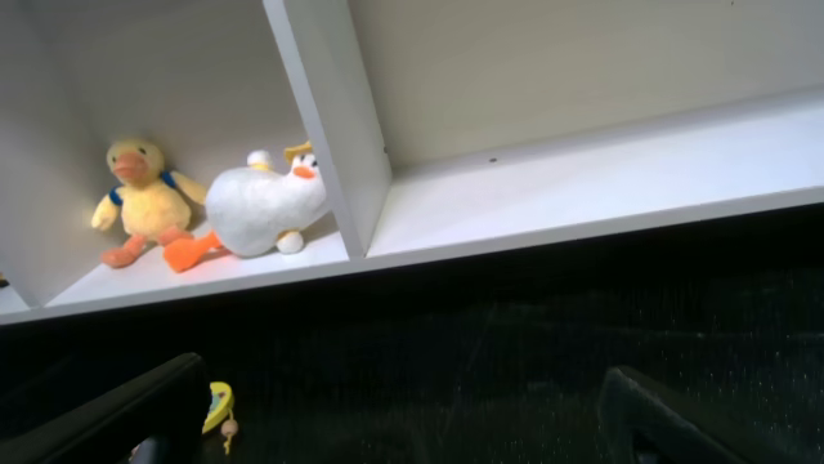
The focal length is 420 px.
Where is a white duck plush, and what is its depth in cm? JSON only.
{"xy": [264, 204], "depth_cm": 34.1}
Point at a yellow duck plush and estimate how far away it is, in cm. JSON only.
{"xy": [156, 214], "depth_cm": 43.3}
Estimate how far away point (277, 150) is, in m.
0.45
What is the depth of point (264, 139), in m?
0.45
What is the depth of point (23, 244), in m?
0.38
